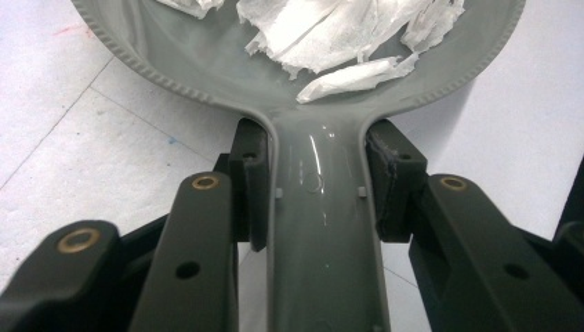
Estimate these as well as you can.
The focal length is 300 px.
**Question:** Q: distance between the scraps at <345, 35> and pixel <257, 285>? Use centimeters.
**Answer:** 10.2 cm

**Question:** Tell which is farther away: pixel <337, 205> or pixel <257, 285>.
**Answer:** Pixel <257, 285>

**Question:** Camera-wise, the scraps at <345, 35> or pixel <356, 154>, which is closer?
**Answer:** Pixel <356, 154>

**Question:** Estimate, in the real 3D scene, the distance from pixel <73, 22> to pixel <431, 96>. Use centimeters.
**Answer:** 14.7 cm

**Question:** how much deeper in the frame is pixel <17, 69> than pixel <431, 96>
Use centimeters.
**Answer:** 2.3 cm

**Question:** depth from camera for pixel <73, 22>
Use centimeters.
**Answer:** 12.7 cm

